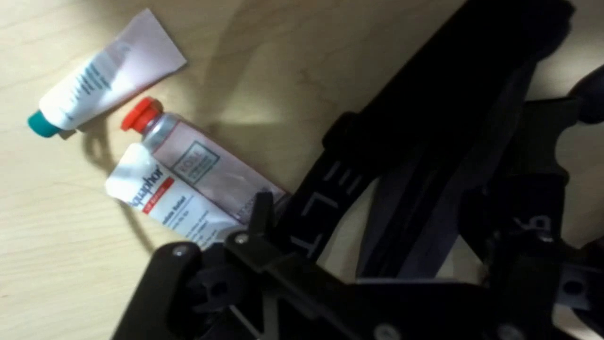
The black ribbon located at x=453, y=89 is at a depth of 141 mm.
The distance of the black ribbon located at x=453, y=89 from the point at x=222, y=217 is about 115 mm.
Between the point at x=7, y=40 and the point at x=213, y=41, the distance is 86 mm.
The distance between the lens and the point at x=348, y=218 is 173 mm.
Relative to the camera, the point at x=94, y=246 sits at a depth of 183 mm.
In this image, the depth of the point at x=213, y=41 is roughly 143 mm.
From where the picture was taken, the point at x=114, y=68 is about 140 mm away.
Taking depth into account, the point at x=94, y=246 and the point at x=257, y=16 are 144 mm apart.
